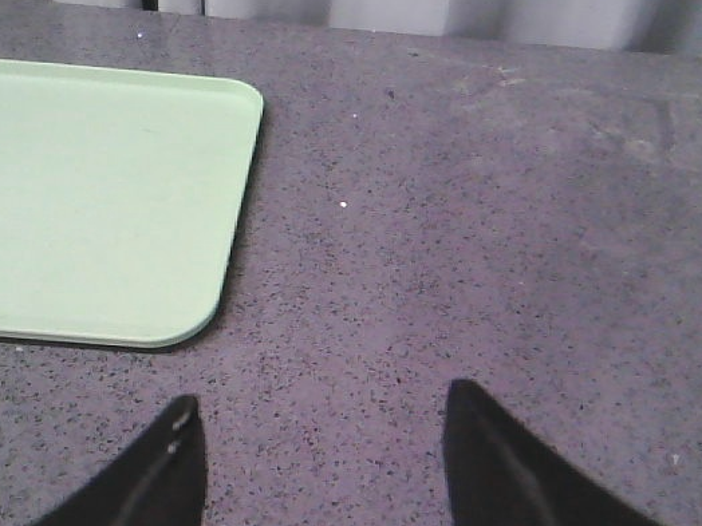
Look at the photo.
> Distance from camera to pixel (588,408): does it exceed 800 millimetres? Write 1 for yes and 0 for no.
0
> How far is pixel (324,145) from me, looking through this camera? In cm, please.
Roughly 48.4 centimetres
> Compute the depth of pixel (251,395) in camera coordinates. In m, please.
Roughly 0.328 metres
